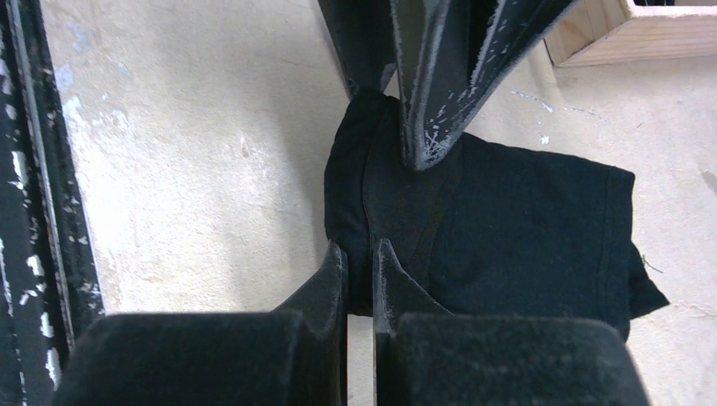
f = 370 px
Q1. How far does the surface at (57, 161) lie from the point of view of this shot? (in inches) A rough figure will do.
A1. 5 inches from the camera.

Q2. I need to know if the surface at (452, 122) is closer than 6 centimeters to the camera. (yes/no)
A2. No

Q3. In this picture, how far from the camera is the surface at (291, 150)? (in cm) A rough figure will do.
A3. Depth: 17 centimeters.

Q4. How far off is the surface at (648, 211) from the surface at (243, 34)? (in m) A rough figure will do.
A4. Estimated: 0.26 meters.

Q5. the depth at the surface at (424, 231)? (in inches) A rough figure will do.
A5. Its depth is about 7 inches.

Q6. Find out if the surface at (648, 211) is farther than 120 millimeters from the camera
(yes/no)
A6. Yes

